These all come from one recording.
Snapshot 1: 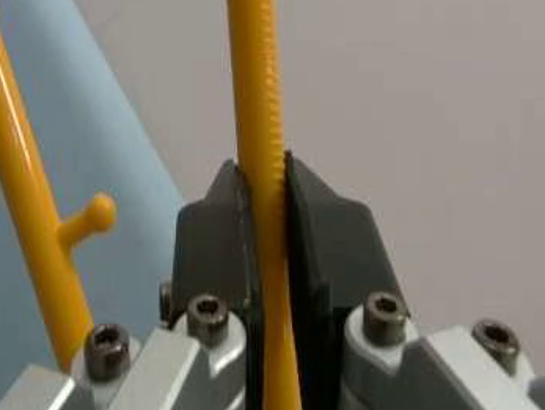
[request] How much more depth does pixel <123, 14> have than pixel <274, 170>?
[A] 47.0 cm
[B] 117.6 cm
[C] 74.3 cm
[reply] [A]
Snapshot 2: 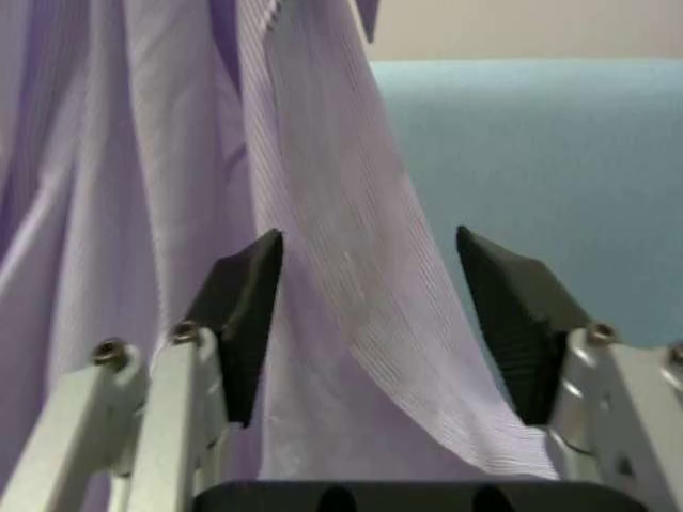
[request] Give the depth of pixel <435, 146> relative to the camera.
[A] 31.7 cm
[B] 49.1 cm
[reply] [B]
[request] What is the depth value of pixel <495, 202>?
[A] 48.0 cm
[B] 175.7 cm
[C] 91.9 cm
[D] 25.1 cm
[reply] [A]
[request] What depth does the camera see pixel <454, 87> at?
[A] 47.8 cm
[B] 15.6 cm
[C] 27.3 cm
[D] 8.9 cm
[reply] [A]
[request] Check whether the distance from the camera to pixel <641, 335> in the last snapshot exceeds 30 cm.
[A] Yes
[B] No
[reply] [A]
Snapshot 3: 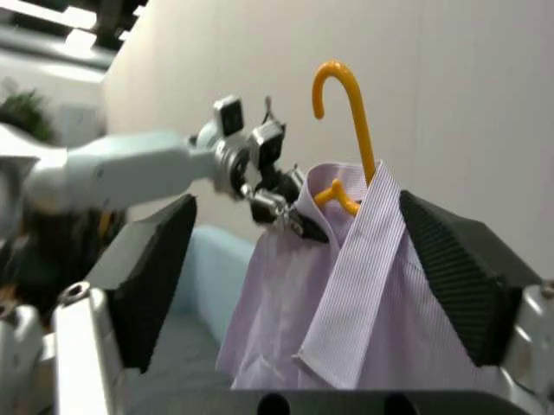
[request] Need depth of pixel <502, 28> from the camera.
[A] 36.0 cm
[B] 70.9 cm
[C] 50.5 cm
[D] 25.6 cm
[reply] [C]
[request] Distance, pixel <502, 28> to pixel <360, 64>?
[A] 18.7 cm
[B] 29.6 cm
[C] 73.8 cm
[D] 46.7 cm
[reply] [B]
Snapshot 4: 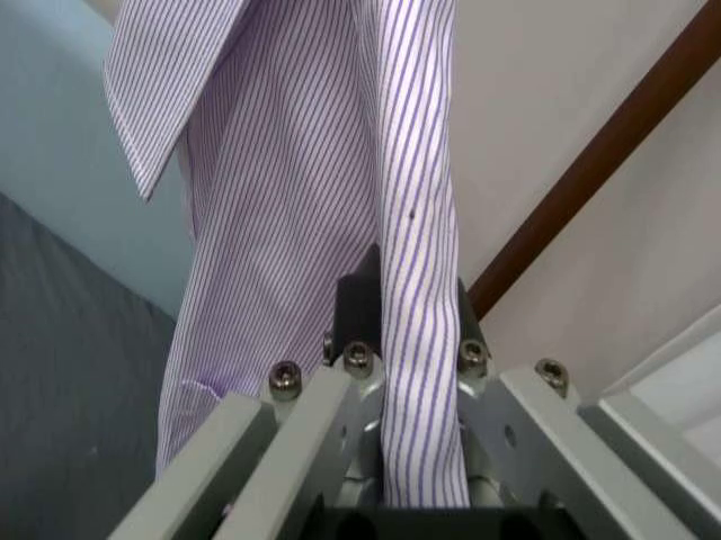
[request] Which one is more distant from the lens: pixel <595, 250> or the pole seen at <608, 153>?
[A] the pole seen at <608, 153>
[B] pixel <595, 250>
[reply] [B]
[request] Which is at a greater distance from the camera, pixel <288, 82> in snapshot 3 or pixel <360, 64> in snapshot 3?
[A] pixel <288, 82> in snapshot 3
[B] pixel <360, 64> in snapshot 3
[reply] [A]
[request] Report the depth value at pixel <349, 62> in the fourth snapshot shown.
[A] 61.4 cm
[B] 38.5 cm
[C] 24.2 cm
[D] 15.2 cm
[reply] [D]
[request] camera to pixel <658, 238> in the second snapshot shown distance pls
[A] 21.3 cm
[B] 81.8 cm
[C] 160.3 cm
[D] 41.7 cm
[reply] [D]
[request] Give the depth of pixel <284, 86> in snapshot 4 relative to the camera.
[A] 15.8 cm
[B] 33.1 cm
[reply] [A]
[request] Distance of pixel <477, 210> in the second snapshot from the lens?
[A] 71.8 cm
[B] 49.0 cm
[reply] [B]
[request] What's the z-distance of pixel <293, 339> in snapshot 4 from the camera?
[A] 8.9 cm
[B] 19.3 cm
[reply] [B]
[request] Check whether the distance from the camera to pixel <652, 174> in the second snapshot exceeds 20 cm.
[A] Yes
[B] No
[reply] [A]
